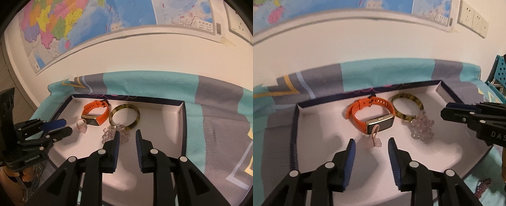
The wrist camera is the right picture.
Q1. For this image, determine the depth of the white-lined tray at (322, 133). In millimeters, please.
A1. Around 163 millimeters.

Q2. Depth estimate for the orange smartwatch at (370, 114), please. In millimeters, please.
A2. I'd estimate 199 millimeters.

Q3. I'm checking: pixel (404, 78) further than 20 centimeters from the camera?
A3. Yes.

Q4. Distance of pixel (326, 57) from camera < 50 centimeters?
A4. Yes.

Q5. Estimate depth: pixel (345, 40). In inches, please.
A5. Maybe 8.4 inches.

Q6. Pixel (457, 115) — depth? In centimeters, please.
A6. That's 14.3 centimeters.

